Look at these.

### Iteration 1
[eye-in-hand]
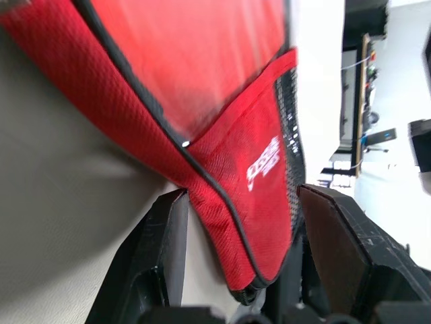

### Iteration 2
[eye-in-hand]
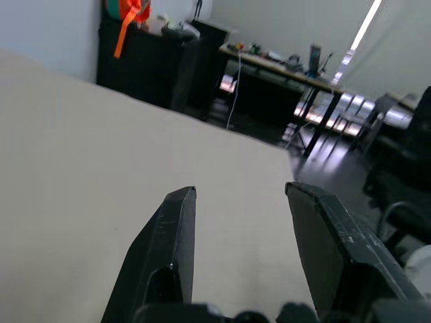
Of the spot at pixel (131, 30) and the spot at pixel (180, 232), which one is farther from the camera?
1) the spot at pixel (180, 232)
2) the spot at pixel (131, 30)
2
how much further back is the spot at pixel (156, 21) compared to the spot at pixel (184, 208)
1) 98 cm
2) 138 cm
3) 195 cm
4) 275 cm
1
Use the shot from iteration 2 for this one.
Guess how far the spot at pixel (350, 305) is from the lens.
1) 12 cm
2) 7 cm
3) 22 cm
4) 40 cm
2
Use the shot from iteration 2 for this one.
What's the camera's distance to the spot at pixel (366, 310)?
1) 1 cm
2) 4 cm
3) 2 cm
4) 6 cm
4
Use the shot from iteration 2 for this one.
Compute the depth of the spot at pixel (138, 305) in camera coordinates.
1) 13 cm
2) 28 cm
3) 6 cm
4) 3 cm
3
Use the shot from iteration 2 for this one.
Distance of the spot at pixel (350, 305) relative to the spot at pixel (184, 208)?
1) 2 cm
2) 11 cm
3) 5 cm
3
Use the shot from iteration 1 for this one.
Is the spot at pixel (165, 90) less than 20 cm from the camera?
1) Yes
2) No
1
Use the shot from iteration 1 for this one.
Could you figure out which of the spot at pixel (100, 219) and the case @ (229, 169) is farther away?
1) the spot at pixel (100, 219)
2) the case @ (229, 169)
2
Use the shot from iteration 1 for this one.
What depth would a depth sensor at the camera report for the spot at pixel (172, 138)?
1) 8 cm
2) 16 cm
1
